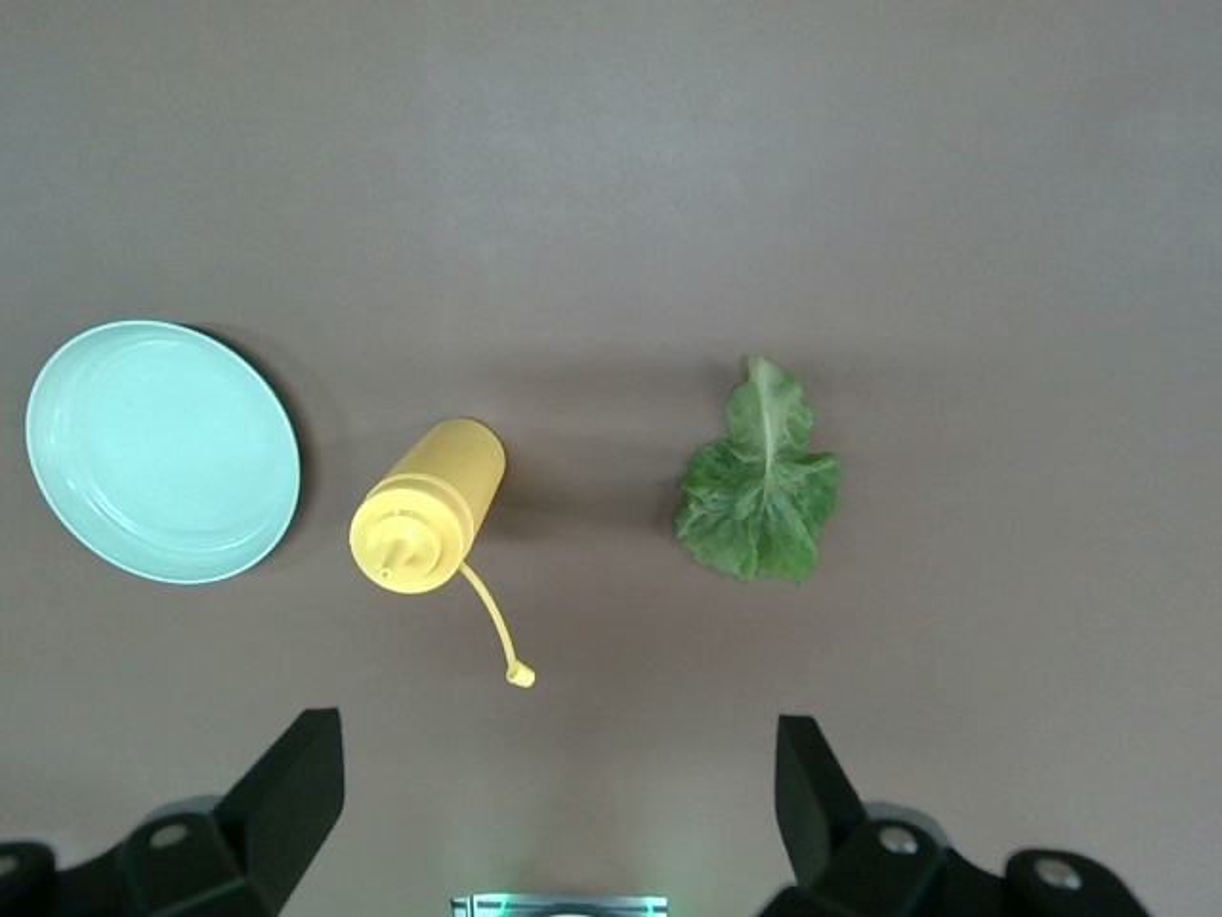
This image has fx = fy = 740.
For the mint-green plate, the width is 199 mm.
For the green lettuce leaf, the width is 107 mm.
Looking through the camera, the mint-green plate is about 550 mm away.
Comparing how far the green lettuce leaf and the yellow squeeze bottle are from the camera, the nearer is the yellow squeeze bottle.
